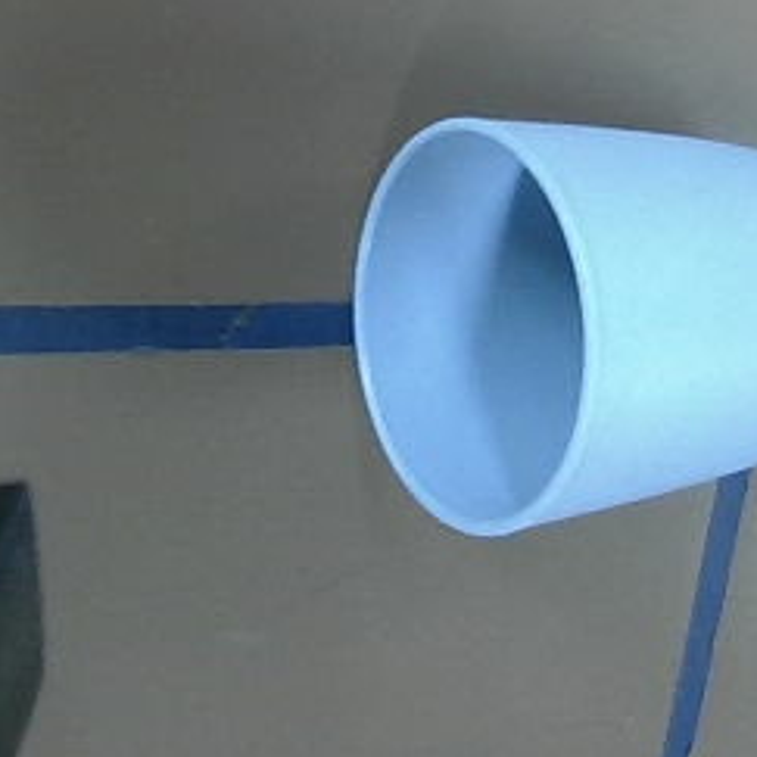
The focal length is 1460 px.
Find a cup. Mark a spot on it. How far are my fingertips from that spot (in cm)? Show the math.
Where the fingertips would meet: at (469, 517), depth ≈ 15.9 cm
Cup: at (605, 316), depth ≈ 24.7 cm
Forward = object depth - fingertip depth = 24.7 - 15.9 = 8.8 cm
Right of the fingertips ≈ 2.9 cm
Down from the fingertips ≈ -1.3 cm
Straight-line distance = √(forward² + right² + down²) = √(8.8² + 2.9² + (-1.3)²) = 9.4 cm
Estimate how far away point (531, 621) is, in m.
0.357
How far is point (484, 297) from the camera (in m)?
0.313
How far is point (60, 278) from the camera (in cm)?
28.5
